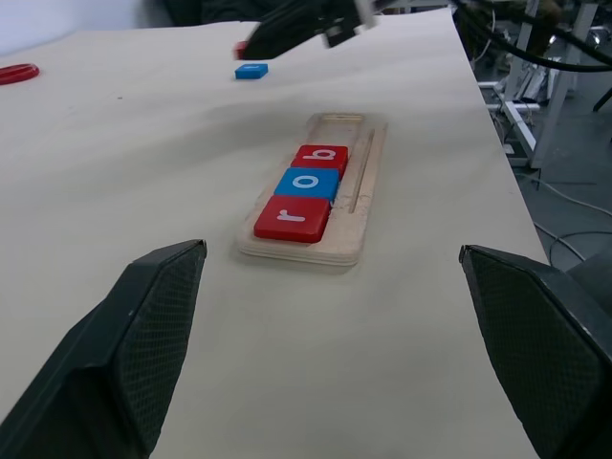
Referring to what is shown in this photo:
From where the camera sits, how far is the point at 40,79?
19.21 inches

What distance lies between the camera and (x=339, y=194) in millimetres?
204

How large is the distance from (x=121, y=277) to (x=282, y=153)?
0.672 feet

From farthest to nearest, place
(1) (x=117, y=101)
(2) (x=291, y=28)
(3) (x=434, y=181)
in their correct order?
(1) (x=117, y=101) > (2) (x=291, y=28) > (3) (x=434, y=181)

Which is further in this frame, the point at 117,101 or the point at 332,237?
the point at 117,101

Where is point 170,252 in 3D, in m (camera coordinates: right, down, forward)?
(-0.029, 0.005, 0.084)

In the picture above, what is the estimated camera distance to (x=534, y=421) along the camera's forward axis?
0.070m

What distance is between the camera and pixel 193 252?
0.093 m

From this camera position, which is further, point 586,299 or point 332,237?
point 332,237

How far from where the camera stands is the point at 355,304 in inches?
6.05

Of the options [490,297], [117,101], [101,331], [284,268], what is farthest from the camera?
[117,101]

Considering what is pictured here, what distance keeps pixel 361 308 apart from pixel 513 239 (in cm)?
8.4

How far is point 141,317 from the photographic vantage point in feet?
0.209

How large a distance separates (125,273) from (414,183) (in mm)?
183

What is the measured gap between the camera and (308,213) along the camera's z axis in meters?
0.183

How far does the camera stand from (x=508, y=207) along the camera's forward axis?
196 millimetres

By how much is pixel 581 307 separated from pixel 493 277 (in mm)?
22

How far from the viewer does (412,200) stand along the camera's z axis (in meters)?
0.208

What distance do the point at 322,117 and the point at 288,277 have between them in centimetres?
16.8

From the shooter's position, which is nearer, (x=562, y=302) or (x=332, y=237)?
(x=562, y=302)

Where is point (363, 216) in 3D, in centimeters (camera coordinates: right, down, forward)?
(3.0, -0.7, 18.6)

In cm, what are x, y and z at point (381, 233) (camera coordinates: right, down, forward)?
(3.9, 0.2, 18.8)

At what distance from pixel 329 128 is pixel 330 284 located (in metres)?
0.153
